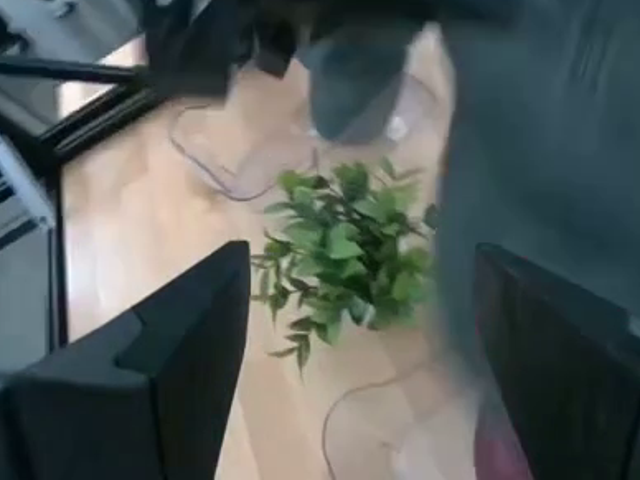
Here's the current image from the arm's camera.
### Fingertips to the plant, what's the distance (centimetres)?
about 25.8 cm

